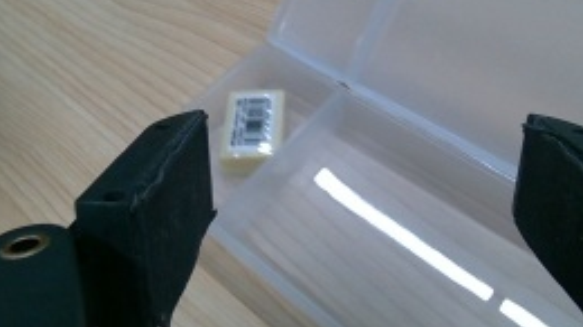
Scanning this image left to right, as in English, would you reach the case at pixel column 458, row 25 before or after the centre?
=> after
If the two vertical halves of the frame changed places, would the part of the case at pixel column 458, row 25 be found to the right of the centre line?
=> no
